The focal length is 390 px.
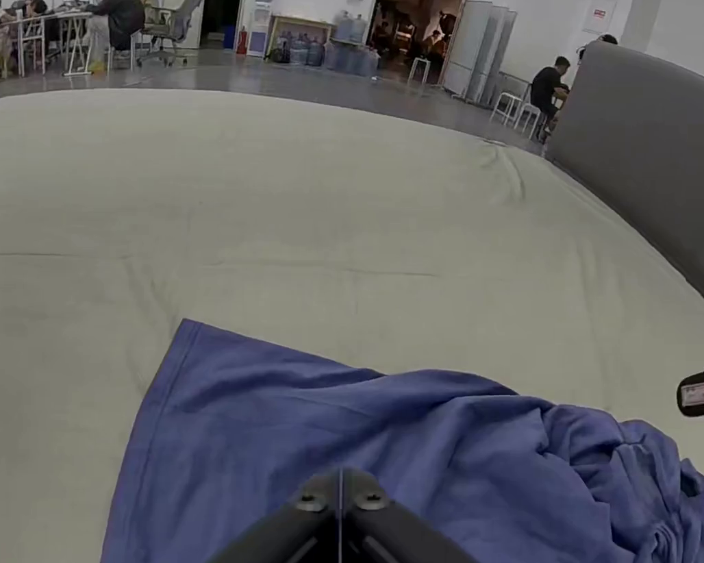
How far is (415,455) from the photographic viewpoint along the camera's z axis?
25.9 centimetres

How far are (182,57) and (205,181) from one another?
5448mm

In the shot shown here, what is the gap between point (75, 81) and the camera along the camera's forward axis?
3.05 m

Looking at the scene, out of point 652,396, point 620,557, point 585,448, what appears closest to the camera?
point 620,557

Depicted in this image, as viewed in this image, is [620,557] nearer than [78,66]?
Yes

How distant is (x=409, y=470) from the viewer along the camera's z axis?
0.25m

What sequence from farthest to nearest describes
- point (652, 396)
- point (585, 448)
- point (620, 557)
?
point (652, 396) > point (585, 448) > point (620, 557)

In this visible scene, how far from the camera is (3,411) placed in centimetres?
20.3

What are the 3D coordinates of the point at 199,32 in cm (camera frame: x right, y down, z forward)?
(-244.8, -414.9, 529.7)

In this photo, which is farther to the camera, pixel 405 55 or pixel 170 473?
pixel 405 55

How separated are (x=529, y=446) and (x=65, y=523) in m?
0.33

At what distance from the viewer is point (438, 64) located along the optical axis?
6.99 meters

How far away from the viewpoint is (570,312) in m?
0.49

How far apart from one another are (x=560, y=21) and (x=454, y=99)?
337.2cm

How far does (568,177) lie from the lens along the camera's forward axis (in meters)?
1.16

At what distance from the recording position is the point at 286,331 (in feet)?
1.14

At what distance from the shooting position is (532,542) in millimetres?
221

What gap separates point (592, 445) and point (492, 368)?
0.12 m

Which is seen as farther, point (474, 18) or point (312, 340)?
point (474, 18)

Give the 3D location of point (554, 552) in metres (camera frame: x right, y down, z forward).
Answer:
(0.151, 0.195, 0.215)

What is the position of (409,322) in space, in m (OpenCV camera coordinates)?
(0.059, 0.042, 0.395)

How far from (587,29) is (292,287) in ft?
29.06

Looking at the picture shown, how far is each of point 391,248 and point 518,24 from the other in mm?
8065
